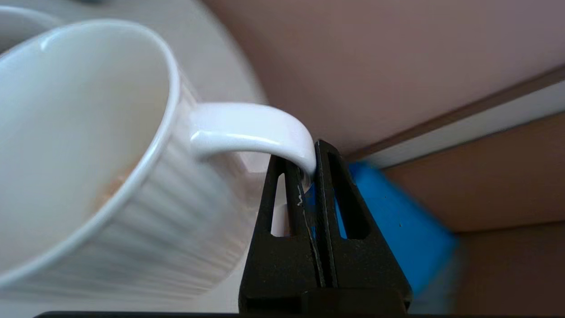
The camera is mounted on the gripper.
<question>Could you tell me how far apart the point at 493,132 and the point at 503,54 really are in cm?</question>
<answer>11.7 centimetres</answer>
<question>Tell me how far into the scene the point at 493,132 sits, measured from the camera. Give it in cm.</question>
<answer>41.1 centimetres</answer>
<question>Relative to the camera, is the point at 394,164 farther off than the point at 503,54? (yes/no)</question>
<answer>yes</answer>
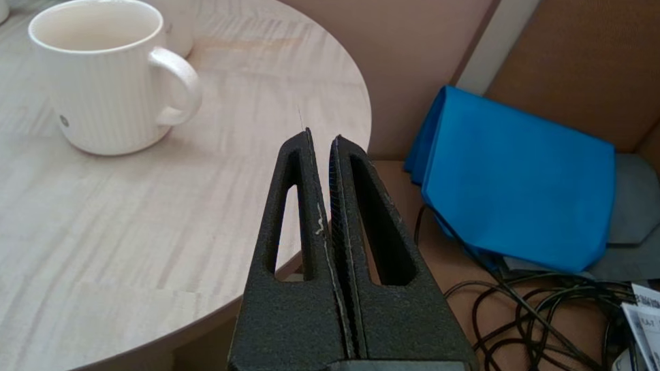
<question>Could you tell me how far apart the point at 563,111 and the point at 244,81 really are in cm?</question>
<answer>54.7 centimetres</answer>
<question>Tell me how far into the scene the point at 563,111 sits, measured from the camera. Give it in cm.</question>
<answer>72.8 centimetres</answer>
<question>Relative to the camera, is the point at 605,114 farther off than the point at 244,81? (yes/no)</question>
<answer>yes</answer>
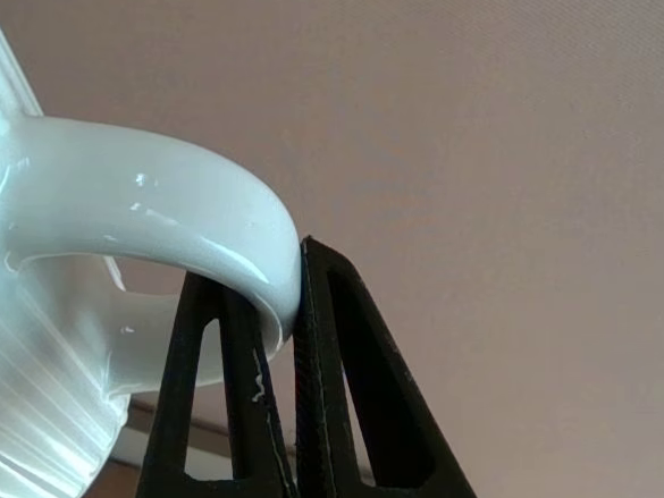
<question>Could you tell me how far apart the point at 181,110 and the point at 606,327 really are in cm?</question>
<answer>23.2 centimetres</answer>
<question>Tell me how far into the scene the point at 541,183 sits, measured from the camera. Give it in cm.</question>
<answer>33.1 centimetres</answer>
<question>Relative to the camera, is the point at 181,110 farther off than the point at 462,33? (yes/no)</question>
<answer>yes</answer>
